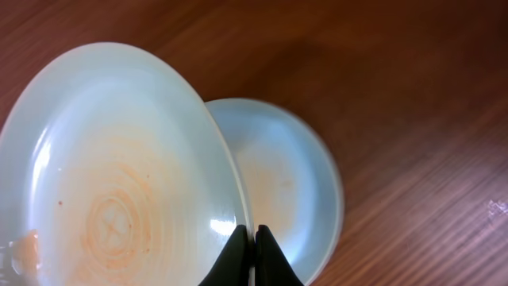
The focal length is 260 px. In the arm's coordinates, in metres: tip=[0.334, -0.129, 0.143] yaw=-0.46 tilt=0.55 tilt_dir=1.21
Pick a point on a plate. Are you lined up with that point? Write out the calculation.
Plate: pixel (281, 154)
Where the gripper would land: (261, 198)
Gap right in the image ≈ 0.018 m
Gap up in the image ≈ 0.042 m
Image right, in the arm's axes = (cos(yaw), sin(yaw)) = (cos(-0.46), sin(-0.46)) = (0.896, -0.444)
Image up, in the arm's axes = (-sin(yaw), cos(yaw)) = (0.444, 0.896)
Move = gap right · image right + gap up · image up = 0.018 · (0.896, -0.444) + 0.042 · (0.444, 0.896) = (0.035, 0.030) m
Target = tip + move = (0.334, -0.129) + (0.035, 0.030) = (0.369, -0.099) m
Distance to move = √(0.035² + 0.030²) = 0.046 m
Lined up (within 0.02 m)? 0.046 ≥ 0.02, so no
